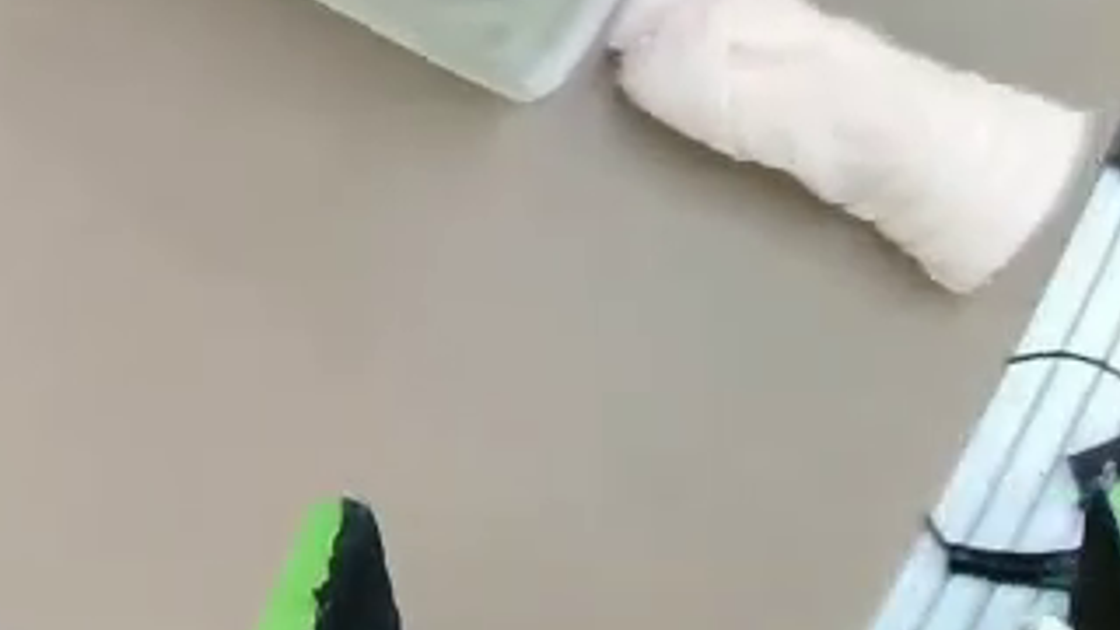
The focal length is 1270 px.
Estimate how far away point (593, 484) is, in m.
0.597
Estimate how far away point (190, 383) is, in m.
0.582
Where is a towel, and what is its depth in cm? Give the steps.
Position in the image: (953, 159)
Edge pixels: (625, 7), (1048, 218)
Span in the image = √((1048 - 625)² + (218 - 7)²) = 473 px
Actual span ≈ 22.2 cm
Depth = focal length × actual span / span in the image = 1270 × 22.2 / 473 = 59.6 cm
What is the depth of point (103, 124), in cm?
60.4
